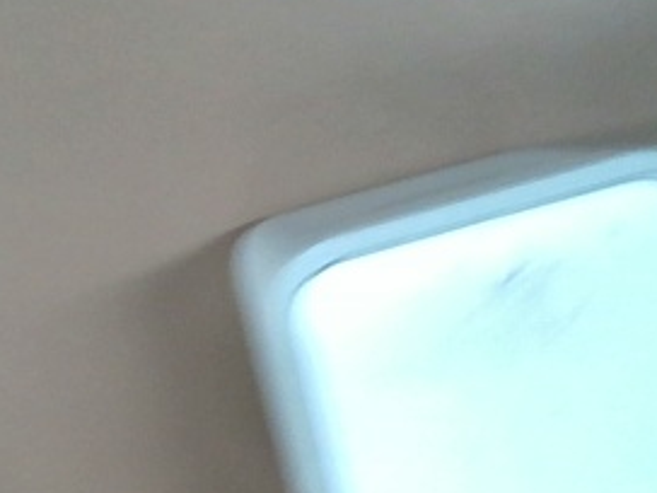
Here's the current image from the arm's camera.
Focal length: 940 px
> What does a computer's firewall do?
Filters network traffic to block unwanted connections
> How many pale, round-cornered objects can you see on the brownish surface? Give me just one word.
One
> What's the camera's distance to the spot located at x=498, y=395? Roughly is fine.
Roughly 31 centimetres
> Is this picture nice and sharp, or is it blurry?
The picture is blurry, with soft, smeared edges.
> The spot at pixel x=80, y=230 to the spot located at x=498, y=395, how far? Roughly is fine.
Roughly 18 centimetres
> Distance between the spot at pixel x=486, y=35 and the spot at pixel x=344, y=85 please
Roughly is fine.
Roughly 6 centimetres
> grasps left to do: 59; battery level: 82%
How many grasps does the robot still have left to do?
The robot has 59 grasps left to do.
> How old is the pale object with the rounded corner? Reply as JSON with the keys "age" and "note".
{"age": null, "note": "The photo can't show how old the object is."}
